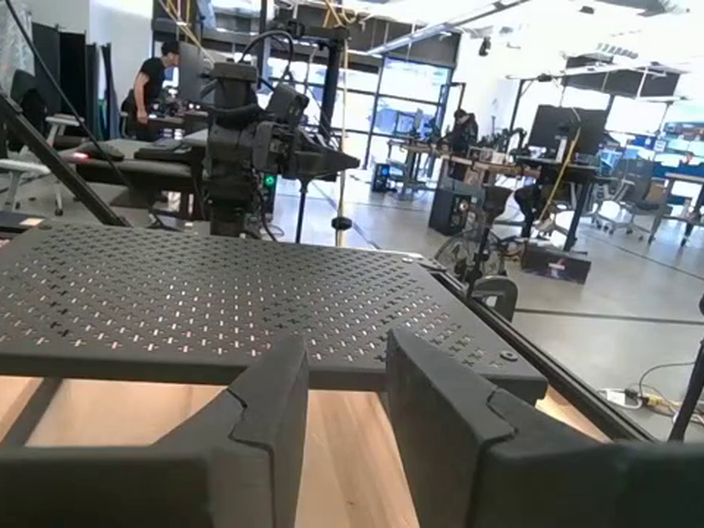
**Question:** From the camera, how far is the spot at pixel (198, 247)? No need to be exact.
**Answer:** 36 centimeters

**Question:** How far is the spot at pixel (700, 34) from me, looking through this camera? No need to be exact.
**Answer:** 483 centimeters

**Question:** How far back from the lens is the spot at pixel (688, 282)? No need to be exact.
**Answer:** 472 centimeters

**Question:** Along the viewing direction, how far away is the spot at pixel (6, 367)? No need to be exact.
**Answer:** 18 centimeters

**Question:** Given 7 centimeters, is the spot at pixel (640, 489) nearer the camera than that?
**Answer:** yes

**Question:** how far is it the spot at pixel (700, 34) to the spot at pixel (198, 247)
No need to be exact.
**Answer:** 602 centimeters

